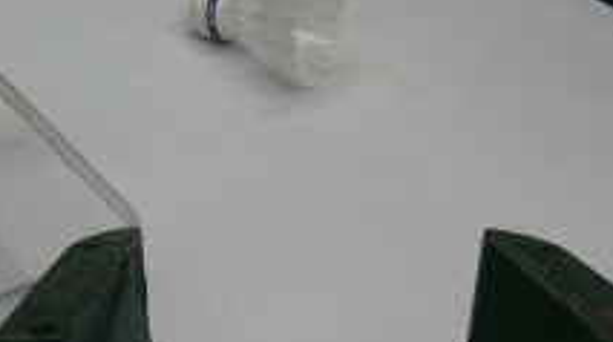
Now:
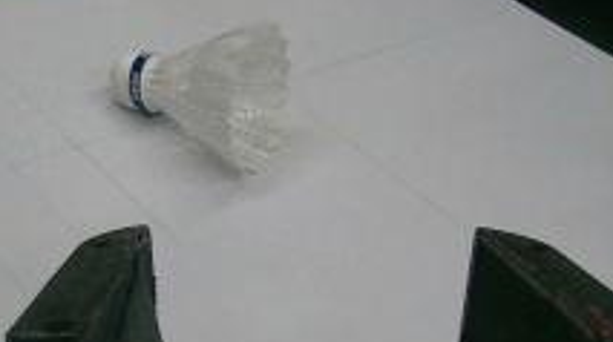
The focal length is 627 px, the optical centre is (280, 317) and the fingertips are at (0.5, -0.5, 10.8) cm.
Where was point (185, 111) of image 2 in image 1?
[253, 38]
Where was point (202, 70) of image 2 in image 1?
out of view
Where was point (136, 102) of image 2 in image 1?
[211, 29]
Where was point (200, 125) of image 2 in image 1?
[267, 44]
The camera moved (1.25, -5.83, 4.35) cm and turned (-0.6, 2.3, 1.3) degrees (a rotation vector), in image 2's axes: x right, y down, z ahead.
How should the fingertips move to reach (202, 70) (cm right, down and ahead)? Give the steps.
Same point in image 1: out of view, so can't triangulate
Depth: about 25.6 cm
Right of the camera = (x - centre x) * depth / focal length = (202 - 280) * 25.6 / 627 = -3.2 cm
Down from the camera = (y - centre y) * depth / focal length = (70 - 317) * 25.6 / 627 = -10.1 cm
Offset = (right, down, depth) - fingertips = (-3.2, -10.1, 25.6) - (0.5, -0.5, 10.8) = (-3.7, -9.6, 14.8) cm
Between the fingers? no
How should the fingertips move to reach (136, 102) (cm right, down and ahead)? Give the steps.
Same point in image 1: (211, 29)
Lens distortion: small
Corrected for the turn = (211, 29) rotated by (0.6, -2.3, -1.3) degrees = (178, 21)
Shift in y = 21 - 102 = -81 px
Pixels from centre = 21 - 317 = -296 px
Depth = (focal length * move down - pixels from centre * move ahead) / shift = (627 * (-5.83) - (-296) * 4.35) / (-81) = (-3655.41 - (-1287.6)) / (-81) = -2367.81 / (-81) = 29.2 cm
Right of the camera = (x - centre x) * depth / focal length = (136 - 280) * 29.2 / 627 = -6.7 cm
Down from the camera = (y - centre y) * depth / focal length = (102 - 317) * 29.2 / 627 = -10.0 cm
Offset = (right, down, depth) - fingertips = (-6.7, -10.0, 29.2) - (0.5, -0.5, 10.8) = (-7.2, -9.5, 18.4) cm
Between the fingers? no
